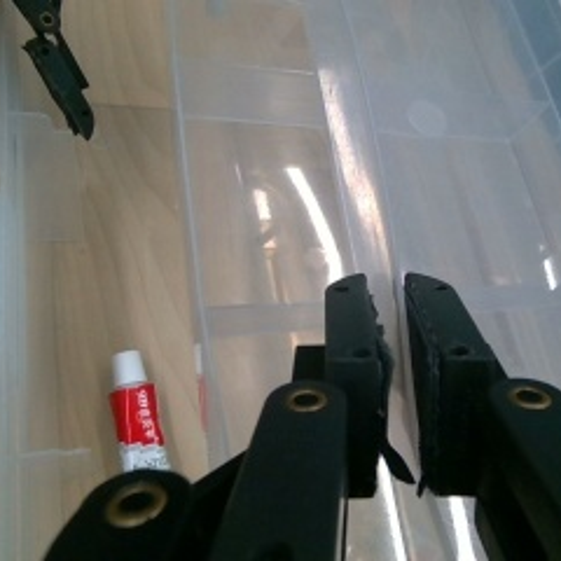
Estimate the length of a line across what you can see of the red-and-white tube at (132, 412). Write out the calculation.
Actual size ≈ 1.7 cm
Opposite edges: (115, 416), (154, 408)
Size in pixels = sqrt((154 - 115)^2 + (416 - 408)^2) = 40 px
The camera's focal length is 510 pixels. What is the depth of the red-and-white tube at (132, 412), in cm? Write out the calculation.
Distance from the camera = focal length * actual size / size in pixels = 510 * 1.7 / 40 = 21.7 cm
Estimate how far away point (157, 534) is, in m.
0.05
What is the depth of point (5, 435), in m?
0.15
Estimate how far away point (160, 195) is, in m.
0.30
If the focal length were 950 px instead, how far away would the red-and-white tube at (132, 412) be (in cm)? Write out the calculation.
Distance from the camera = focal length * actual size / size in pixels = 950 * 1.7 / 40 = 40.4 cm
